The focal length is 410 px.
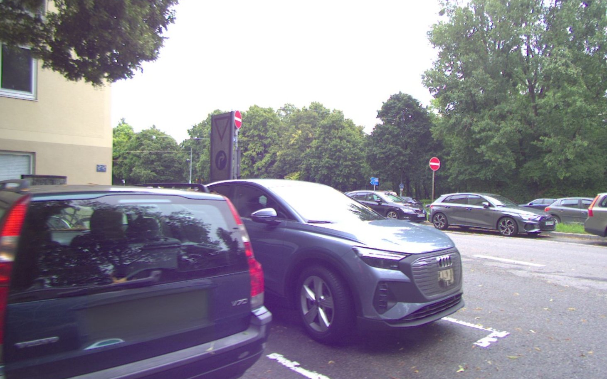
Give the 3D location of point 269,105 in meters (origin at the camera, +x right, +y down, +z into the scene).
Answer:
(-6.66, -15.52, 78.52)

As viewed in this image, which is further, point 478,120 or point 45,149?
point 478,120

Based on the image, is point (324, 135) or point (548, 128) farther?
point (324, 135)

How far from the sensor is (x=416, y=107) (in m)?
55.9

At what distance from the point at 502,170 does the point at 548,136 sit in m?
7.21

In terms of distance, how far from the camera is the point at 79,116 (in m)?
11.5

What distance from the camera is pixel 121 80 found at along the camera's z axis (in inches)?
285

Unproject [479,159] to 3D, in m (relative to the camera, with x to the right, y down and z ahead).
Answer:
(20.39, -3.33, 49.13)

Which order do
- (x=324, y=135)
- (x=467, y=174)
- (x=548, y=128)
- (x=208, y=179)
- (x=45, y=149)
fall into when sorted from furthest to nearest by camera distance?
(x=324, y=135)
(x=467, y=174)
(x=548, y=128)
(x=45, y=149)
(x=208, y=179)

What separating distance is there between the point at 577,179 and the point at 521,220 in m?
35.3

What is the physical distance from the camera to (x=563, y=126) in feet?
135

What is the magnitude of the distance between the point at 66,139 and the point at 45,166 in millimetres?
936

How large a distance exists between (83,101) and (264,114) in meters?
65.3

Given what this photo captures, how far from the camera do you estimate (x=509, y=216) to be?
14.2 m

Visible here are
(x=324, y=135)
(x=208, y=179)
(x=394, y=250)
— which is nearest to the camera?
(x=394, y=250)

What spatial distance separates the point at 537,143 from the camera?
43.2 meters

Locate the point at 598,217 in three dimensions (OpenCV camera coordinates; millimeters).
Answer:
(8383, 774, 12327)

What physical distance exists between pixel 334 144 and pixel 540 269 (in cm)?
5568

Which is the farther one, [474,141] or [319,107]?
[319,107]

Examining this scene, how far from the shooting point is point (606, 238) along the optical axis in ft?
39.9

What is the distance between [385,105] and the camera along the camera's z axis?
57.3 metres

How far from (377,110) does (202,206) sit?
2260 inches

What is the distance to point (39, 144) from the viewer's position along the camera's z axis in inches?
424
